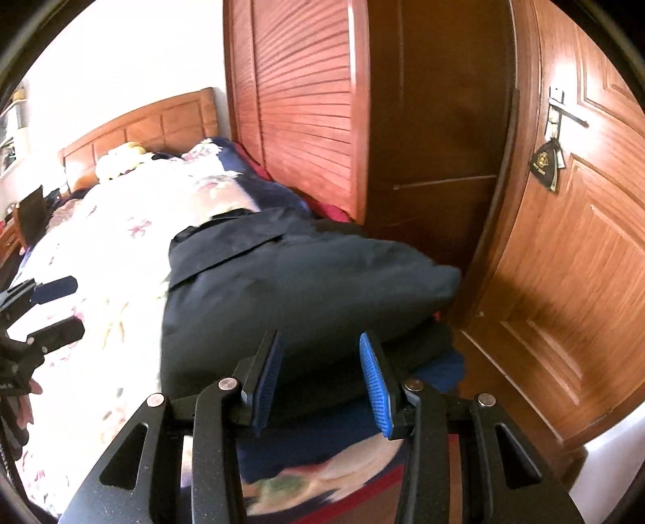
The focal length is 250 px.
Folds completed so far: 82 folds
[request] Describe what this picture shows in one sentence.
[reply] A black gripper with blue-tipped fingers is in front of a bed with dark folded fabric on it, in a bedroom with a brown wardrobe and a wooden door.
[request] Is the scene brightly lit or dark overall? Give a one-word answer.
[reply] Bright
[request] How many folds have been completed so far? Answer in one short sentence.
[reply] 82 folds have been completed so far.
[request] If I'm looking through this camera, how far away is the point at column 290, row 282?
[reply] The point at column 290, row 282 sits about 6.9 inches away.
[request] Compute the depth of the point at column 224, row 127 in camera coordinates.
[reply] Maybe 62.0 inches.
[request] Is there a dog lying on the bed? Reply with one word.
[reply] No
